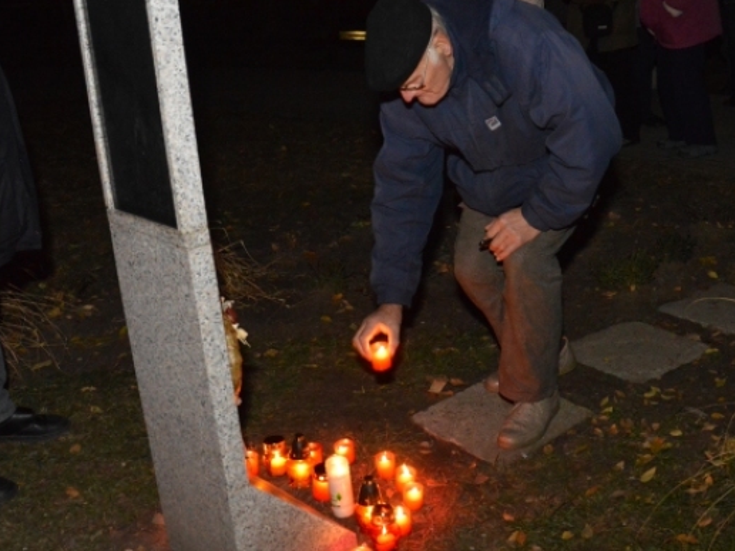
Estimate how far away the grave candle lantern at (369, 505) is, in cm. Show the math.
Endpoints: (374, 476), (361, 528)
Physical span ~ 17.4 cm
Apparent span = sqrt((374 - 361)**2 + (528 - 476)**2) = 54 px
Focal length ~ 1070 px
Distance from the camera = focal length * physical span / apparent span = 1070 * 17.4 / 54 = 344.8 cm
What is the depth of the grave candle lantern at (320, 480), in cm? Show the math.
Endpoints: (317, 463), (323, 504)
Physical span ~ 14.5 cm
Apparent span = sqrt((323 - 317)**2 + (504 - 463)**2) = 41 px
Distance from the camera = focal length * physical span / apparent span = 1070 * 14.5 / 41 = 378.4 cm
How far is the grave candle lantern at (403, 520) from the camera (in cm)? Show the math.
Endpoints: (402, 505), (402, 537)
Physical span ~ 10.6 cm
Apparent span = 537 - 505 = 32 px
Distance from the camera = focal length * physical span / apparent span = 1070 * 10.6 / 32 = 354.4 cm
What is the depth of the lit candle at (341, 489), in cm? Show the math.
Endpoints: (335, 453), (345, 518)
Physical span ~ 22.5 cm
Apparent span = sqrt((345 - 335)**2 + (518 - 453)**2) = 66 px
Distance from the camera = focal length * physical span / apparent span = 1070 * 22.5 / 66 = 364.8 cm
